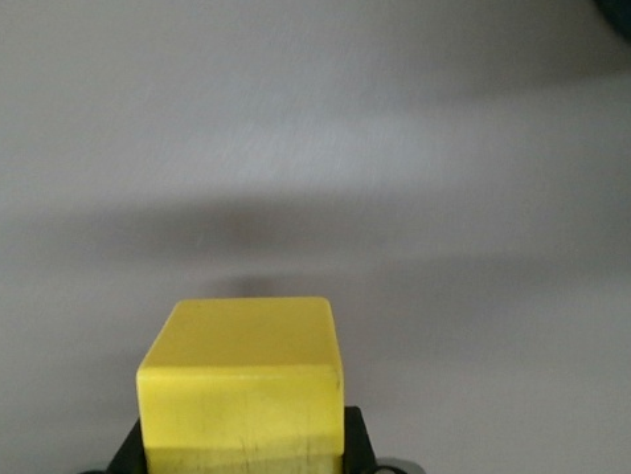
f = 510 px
how far away is the yellow block near column 240, row 416 from the point at column 46, row 90

7.9 inches

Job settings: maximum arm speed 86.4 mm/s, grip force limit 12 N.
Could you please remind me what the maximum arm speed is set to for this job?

The maximum arm speed is set to 86.4 mm/s.

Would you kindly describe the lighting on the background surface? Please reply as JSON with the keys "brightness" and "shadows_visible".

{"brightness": "dim", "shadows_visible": true}

Find the depth of the point at column 323, row 179.

10.0 inches

hey which is further back, the point at column 447, row 50 or the yellow block near column 240, row 416

the point at column 447, row 50

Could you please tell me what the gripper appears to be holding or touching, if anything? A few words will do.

A yellow block

For this image, determine the depth of the point at column 574, row 403.

10.6 inches

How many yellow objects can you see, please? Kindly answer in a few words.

Just one

